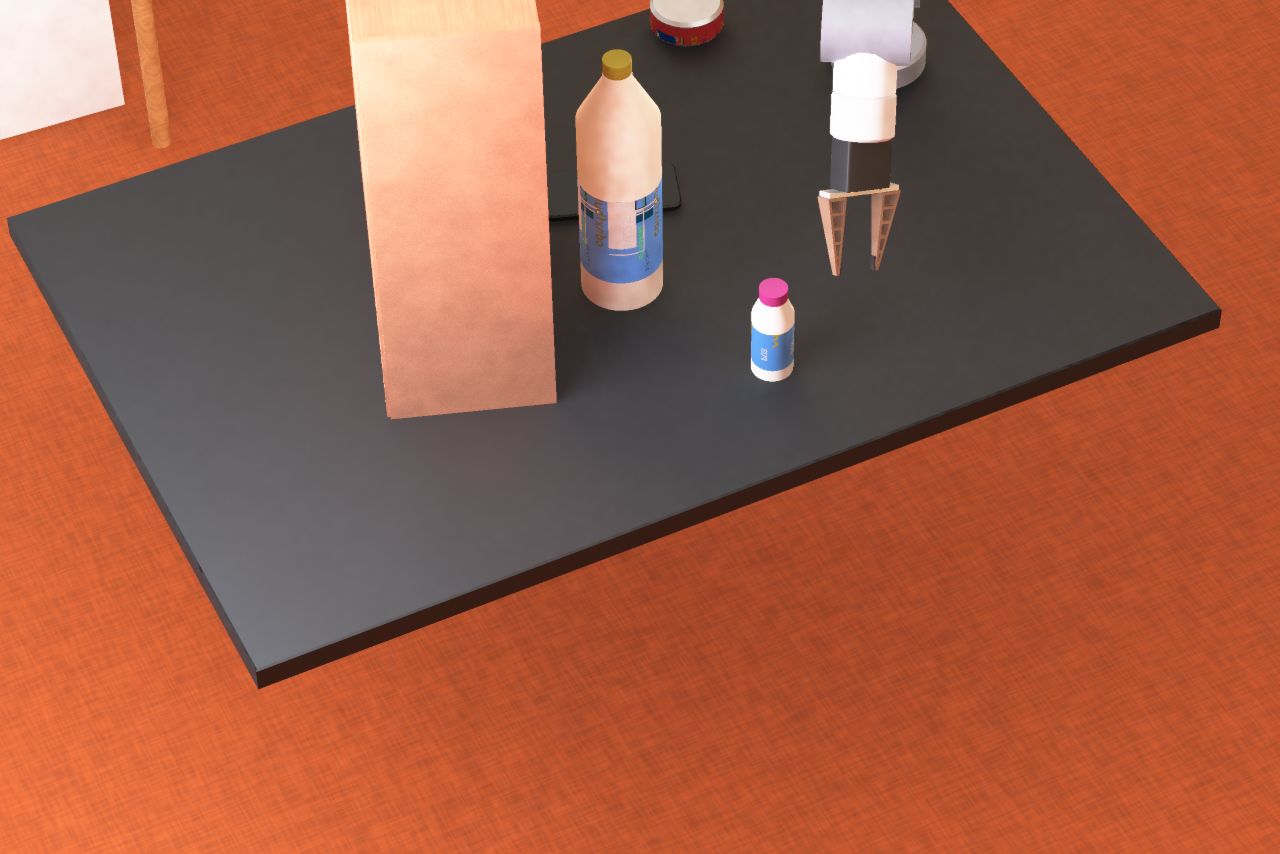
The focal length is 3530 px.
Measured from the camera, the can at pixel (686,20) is 4.03 meters away.
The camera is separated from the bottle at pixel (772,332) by 3.63 meters.
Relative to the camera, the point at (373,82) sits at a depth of 3.32 meters.
